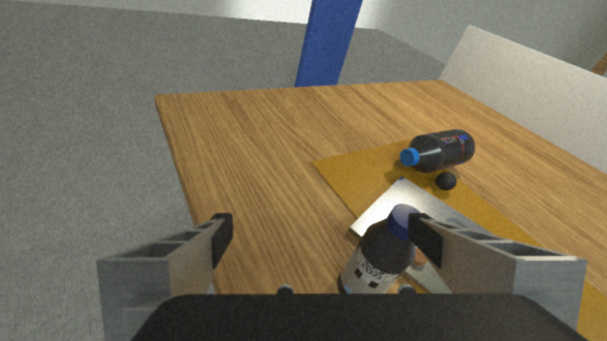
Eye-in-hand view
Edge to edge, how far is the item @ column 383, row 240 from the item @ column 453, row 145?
about 212 mm
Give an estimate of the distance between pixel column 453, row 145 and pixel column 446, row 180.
about 66 mm
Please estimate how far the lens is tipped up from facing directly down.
about 50 deg
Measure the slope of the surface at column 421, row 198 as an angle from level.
about 0 deg
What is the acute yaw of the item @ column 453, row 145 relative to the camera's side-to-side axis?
about 28 deg
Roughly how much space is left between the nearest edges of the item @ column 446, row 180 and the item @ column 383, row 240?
about 229 mm
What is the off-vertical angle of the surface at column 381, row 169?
about 90 deg
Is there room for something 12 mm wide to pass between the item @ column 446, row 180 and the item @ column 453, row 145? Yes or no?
no
